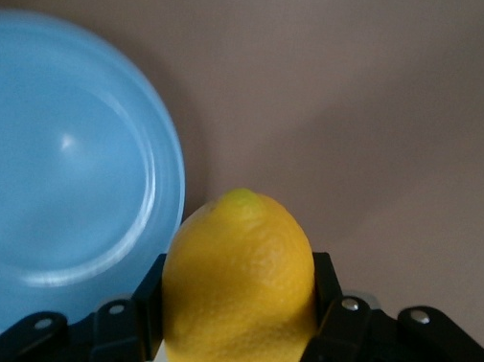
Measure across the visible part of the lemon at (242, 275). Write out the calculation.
Actual size ≈ 5.1 cm
Endpoints: (163, 275), (313, 275)
Apparent size = 313 - 163 = 150 px
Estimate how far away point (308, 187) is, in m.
0.258
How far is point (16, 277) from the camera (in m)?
0.233
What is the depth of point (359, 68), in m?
0.249
